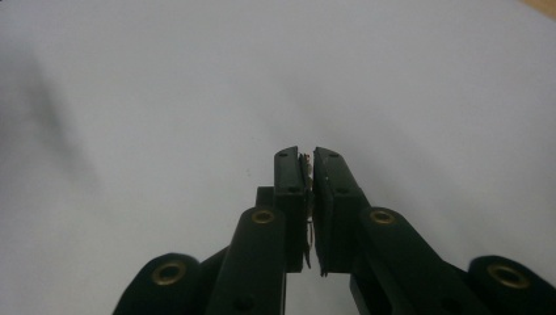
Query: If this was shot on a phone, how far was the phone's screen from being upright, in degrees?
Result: ~64°
